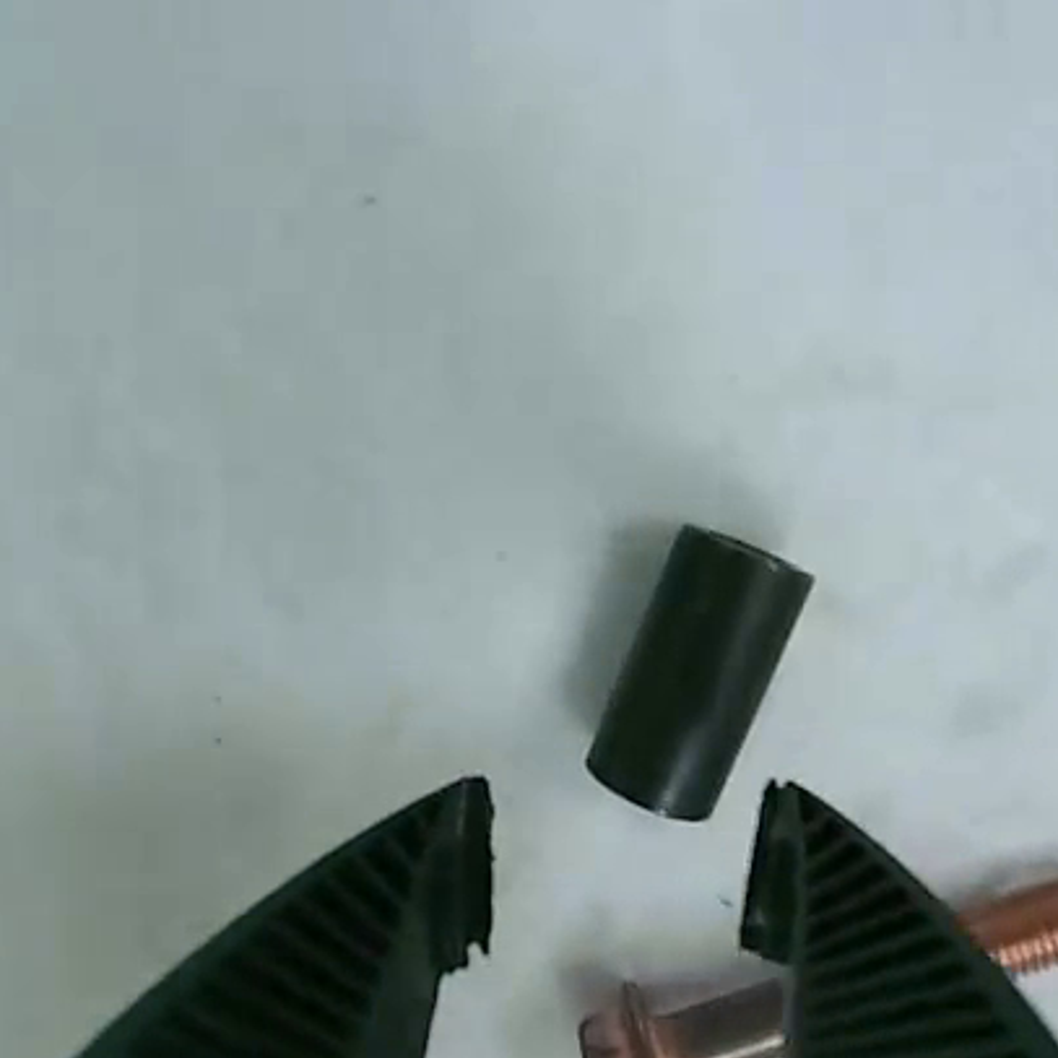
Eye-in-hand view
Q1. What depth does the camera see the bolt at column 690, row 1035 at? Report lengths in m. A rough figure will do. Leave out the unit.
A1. 0.16

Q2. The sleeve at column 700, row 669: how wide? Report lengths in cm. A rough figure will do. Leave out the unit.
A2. 2

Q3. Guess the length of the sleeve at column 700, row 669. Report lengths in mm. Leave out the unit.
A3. 36

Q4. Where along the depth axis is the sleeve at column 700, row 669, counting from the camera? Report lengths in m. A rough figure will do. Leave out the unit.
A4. 0.15

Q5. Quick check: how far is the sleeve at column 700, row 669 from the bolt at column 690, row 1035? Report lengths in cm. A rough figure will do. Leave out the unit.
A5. 5

